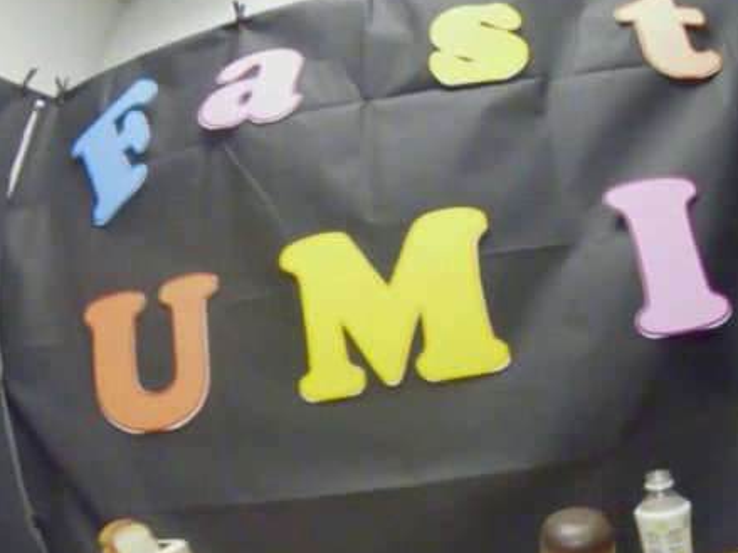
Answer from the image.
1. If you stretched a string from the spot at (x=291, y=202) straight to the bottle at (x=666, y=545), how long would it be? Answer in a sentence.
The spot at (x=291, y=202) and the bottle at (x=666, y=545) are 0.853 meters apart.
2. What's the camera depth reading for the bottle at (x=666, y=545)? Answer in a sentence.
The estimated depth of the bottle at (x=666, y=545) from the camera is 0.418 meters.
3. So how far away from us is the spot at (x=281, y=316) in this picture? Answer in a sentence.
The image puts the spot at (x=281, y=316) at a depth of 0.935 meters.
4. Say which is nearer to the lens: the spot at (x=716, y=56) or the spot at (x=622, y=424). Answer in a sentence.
Between the spot at (x=716, y=56) and the spot at (x=622, y=424), the one more in the foreground is the spot at (x=622, y=424).
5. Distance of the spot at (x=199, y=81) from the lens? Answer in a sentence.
The z-distance from the camera to the spot at (x=199, y=81) is 1.119 meters.
